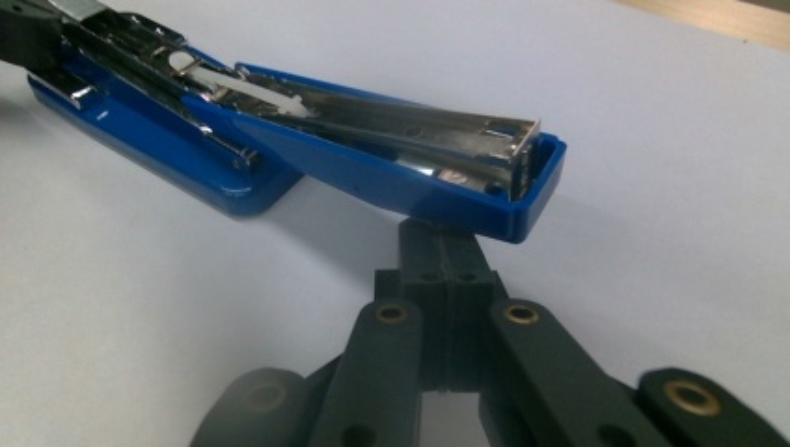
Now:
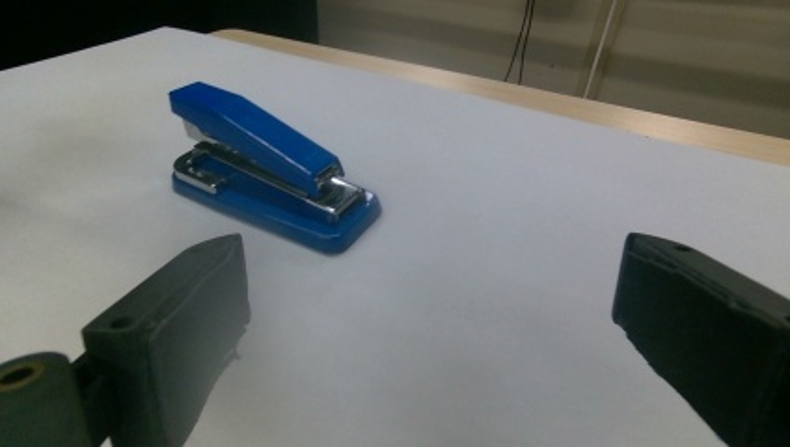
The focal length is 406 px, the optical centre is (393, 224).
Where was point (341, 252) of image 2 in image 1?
[256, 215]
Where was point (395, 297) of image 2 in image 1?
[322, 295]
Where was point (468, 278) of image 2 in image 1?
hidden
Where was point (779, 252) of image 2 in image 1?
out of view
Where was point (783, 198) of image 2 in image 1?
out of view
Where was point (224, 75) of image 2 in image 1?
out of view
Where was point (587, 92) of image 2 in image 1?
out of view
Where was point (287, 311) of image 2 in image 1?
[157, 310]
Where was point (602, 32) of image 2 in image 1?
out of view
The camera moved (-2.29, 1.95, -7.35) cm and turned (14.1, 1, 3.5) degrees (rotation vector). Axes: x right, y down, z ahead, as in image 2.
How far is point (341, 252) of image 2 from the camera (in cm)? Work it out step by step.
Match in image 1: (256, 215)
Lens distortion: small
Corrected for the turn = (256, 215) rotated by (-14.1, -1, -3.5) degrees = (247, 326)
Disparity in x = 247 - 341 = -94 px
Pixels from centre = 247 - 393 = -146 px
Depth = (focal length * move right - pixels from centre * move ahead) / disparity = (406 * (-2.29) - (-146) * (-7.35)) / (-94) = (-929.74 - 1073.1) / (-94) = -2002.84 / (-94) = 21.3 cm
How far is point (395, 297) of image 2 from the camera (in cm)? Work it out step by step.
Match in image 1: (322, 295)
Lens distortion: small
Corrected for the turn = (322, 295) rotated by (-14.1, -1, -3.5) degrees = (317, 410)
Disparity in y = 410 - 297 = 113 px
Pixels from centre = 410 - 224 = 186 px
Depth = (focal length * move down - pixels from centre * move ahead) / disparity = (406 * 1.95 - 186 * (-7.35)) / 113 = (791.7 - (-1367.1)) / 113 = 2158.8 / 113 = 19.1 cm
